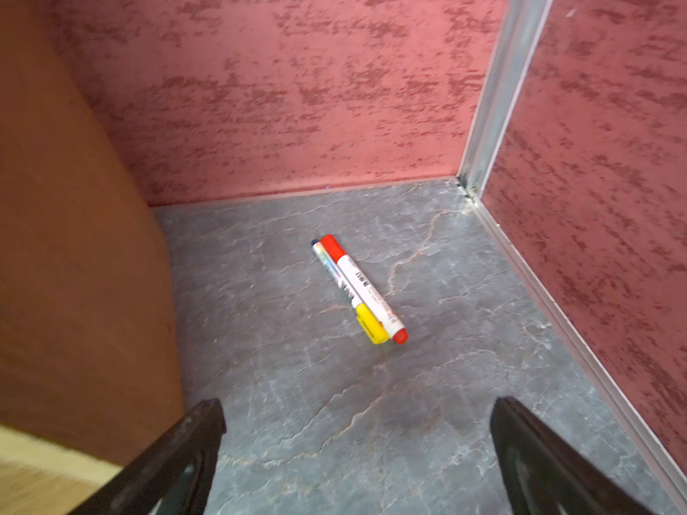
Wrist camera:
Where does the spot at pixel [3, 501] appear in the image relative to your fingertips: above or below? Below
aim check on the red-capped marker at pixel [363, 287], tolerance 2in Nope
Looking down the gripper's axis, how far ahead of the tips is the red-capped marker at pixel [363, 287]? 0.182m
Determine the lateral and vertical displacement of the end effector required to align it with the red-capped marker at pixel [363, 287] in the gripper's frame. 0.008m right; 0.070m down
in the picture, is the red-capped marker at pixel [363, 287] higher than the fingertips Yep
